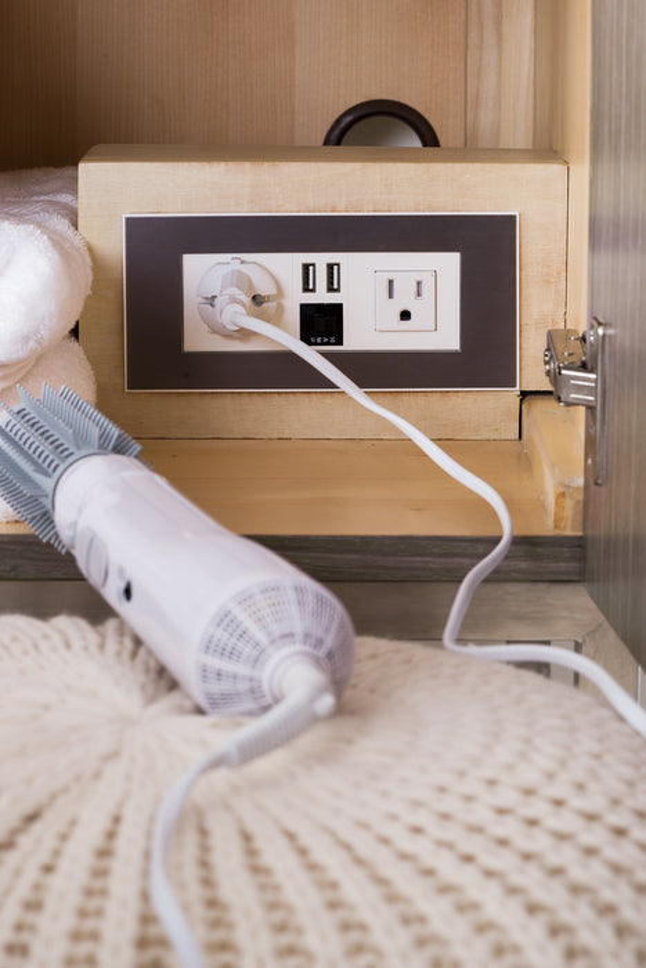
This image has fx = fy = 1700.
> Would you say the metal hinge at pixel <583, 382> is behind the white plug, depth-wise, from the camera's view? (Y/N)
N
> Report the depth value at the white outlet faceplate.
0.844 meters
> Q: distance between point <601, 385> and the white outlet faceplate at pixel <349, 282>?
0.194 meters
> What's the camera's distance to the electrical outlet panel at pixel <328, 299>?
0.845 meters
